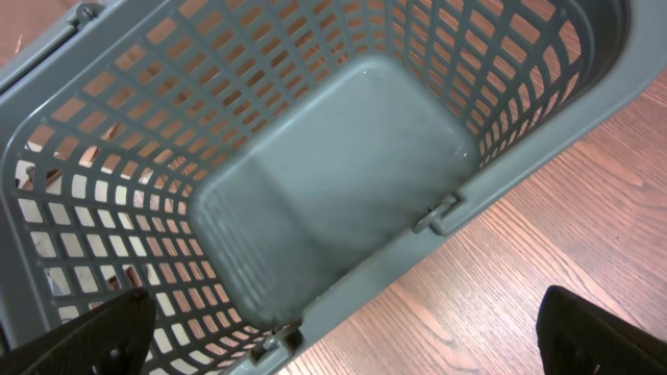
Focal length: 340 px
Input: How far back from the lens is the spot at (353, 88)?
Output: approximately 462 mm
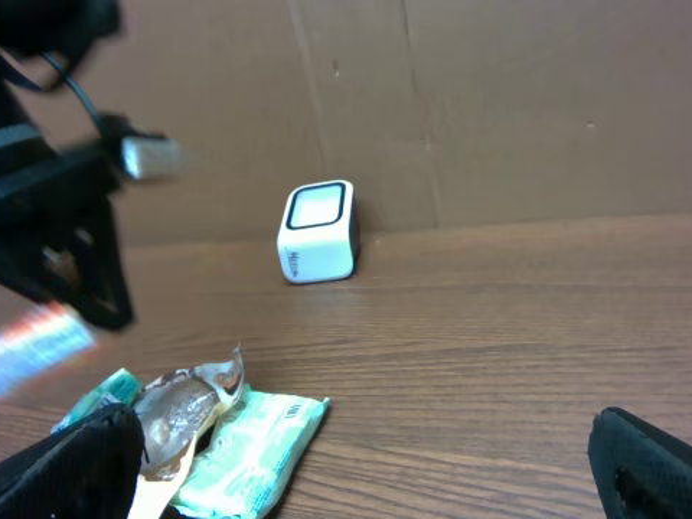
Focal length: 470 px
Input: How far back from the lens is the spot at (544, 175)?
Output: approximately 555 mm
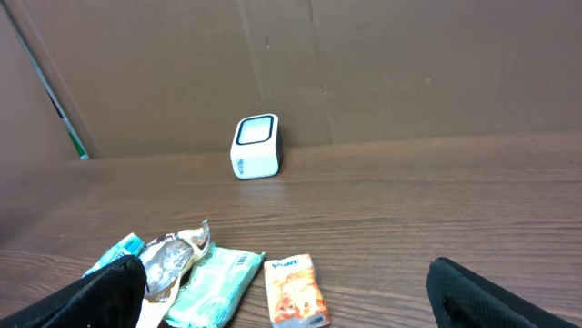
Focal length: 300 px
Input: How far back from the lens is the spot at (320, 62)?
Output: approximately 573 mm
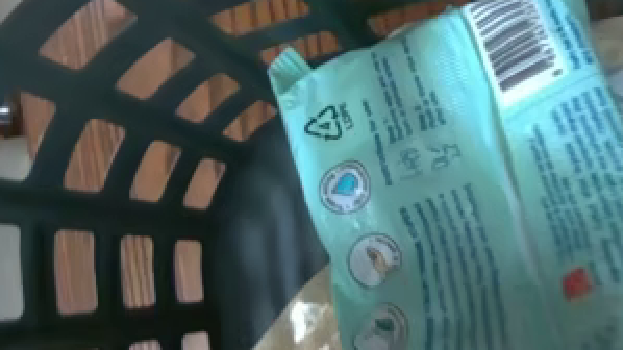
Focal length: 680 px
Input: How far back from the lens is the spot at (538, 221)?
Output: approximately 135 mm
